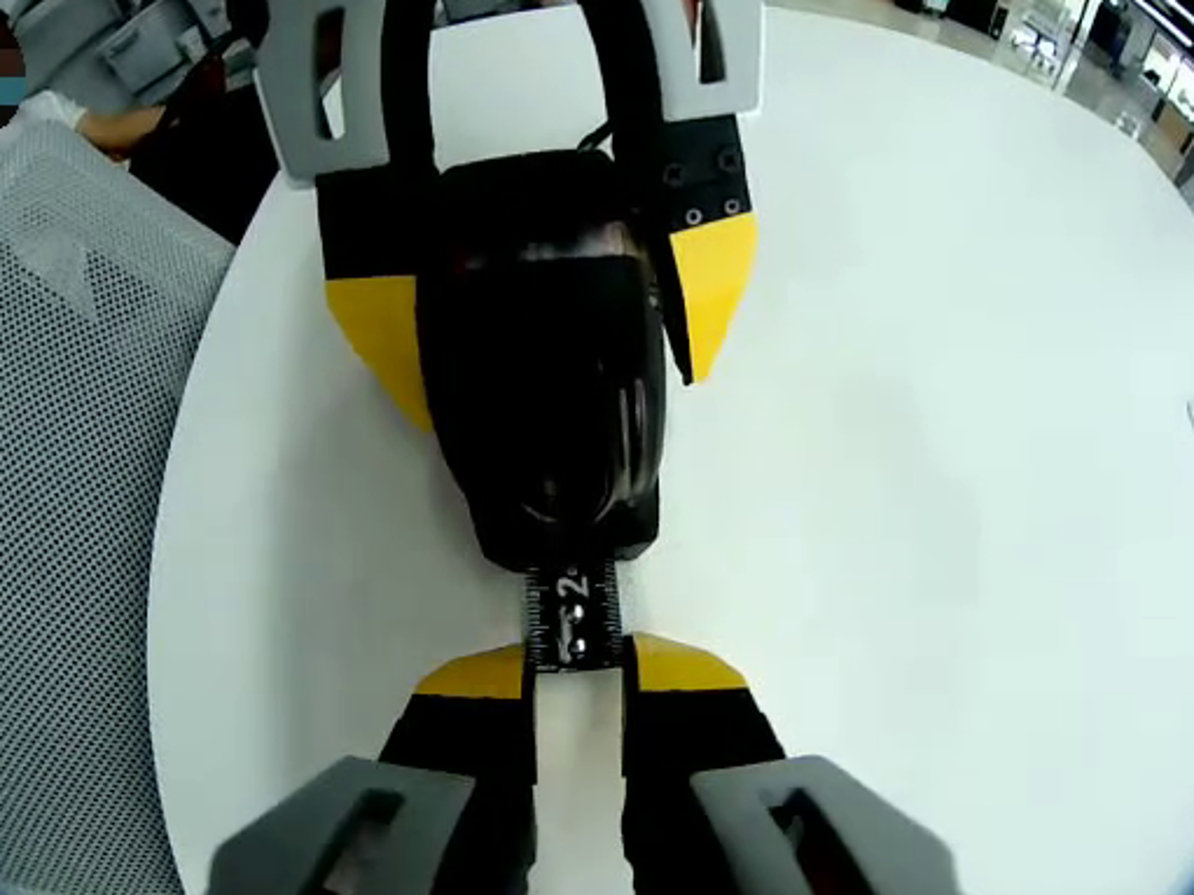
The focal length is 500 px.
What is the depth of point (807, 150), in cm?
21.0
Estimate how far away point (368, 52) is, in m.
0.067
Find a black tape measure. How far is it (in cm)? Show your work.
Position in the image: (573, 622)
Endpoints: (526, 619), (620, 612)
Size in pixels = sqrt((620 - 526)**2 + (619 - 612)**2) = 94 px
True size ~ 2.3 cm
Depth = focal length * true size / size in pixels = 500 * 2.3 / 94 = 12.2 cm
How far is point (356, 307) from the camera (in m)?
0.095
